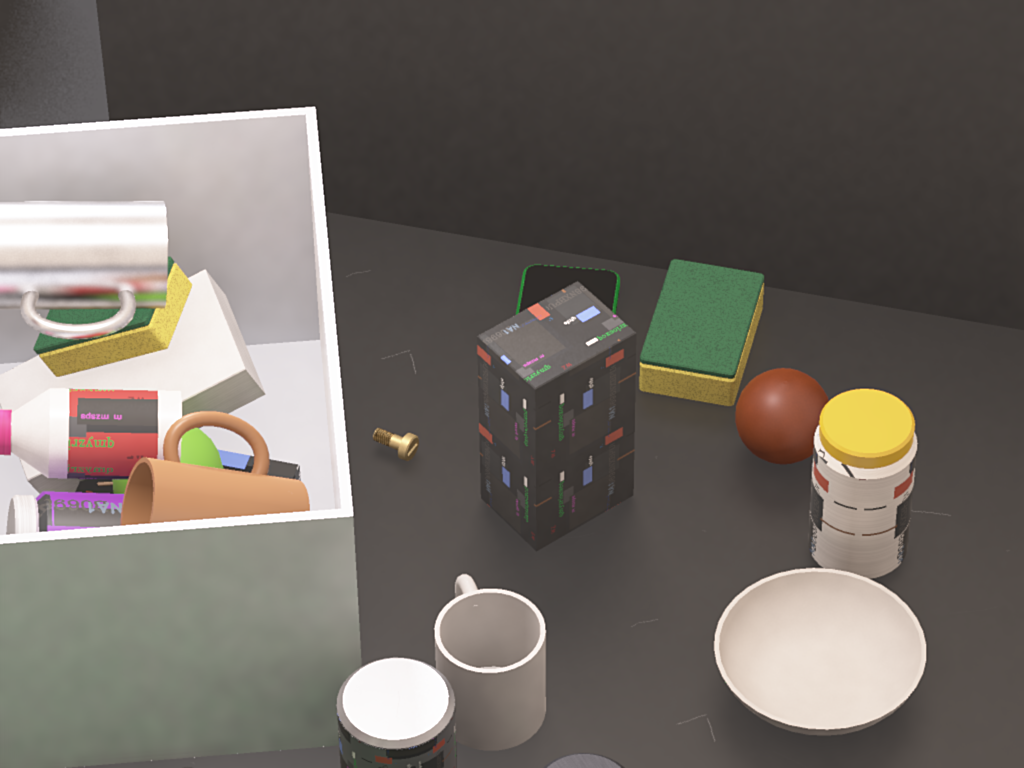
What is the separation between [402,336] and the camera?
2859 mm

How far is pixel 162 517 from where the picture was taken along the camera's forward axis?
248.9cm

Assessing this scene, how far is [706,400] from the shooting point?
2.806m

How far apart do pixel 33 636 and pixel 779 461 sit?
21.94 inches

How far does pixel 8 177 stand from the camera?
2.713 m

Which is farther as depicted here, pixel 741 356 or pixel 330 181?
pixel 330 181

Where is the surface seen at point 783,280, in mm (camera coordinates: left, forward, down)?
(-221, 3225, -84)

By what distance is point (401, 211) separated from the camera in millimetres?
3280

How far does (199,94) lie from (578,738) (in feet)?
2.801

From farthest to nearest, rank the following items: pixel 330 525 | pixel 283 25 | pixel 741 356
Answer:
pixel 283 25 → pixel 741 356 → pixel 330 525

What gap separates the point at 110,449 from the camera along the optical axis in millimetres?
2582

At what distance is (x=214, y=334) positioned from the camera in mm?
2715

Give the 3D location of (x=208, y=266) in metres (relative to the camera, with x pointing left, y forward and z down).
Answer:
(0.214, 2.791, -0.083)

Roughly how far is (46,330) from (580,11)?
25.29 inches

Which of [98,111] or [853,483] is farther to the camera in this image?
[98,111]

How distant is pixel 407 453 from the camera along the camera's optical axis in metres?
2.761

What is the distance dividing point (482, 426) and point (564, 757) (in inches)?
13.12
